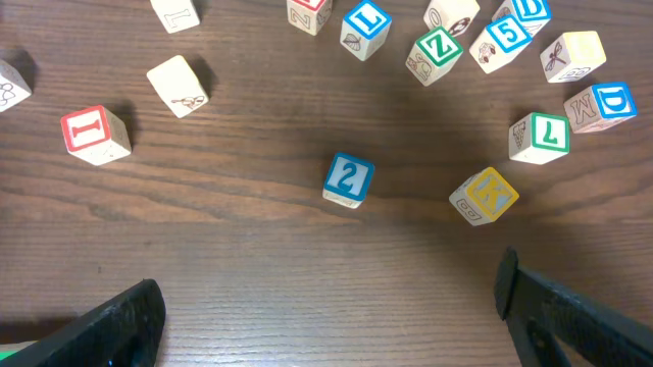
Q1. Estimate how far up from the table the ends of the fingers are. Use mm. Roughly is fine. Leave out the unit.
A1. 157

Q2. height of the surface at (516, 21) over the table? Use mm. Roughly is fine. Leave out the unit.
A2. 31

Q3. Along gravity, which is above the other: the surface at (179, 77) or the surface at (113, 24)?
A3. surface at (179, 77)

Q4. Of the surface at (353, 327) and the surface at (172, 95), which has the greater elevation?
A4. surface at (172, 95)

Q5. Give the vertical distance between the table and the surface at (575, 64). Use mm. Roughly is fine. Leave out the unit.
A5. 27

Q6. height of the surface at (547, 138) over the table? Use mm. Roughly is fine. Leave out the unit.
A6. 31

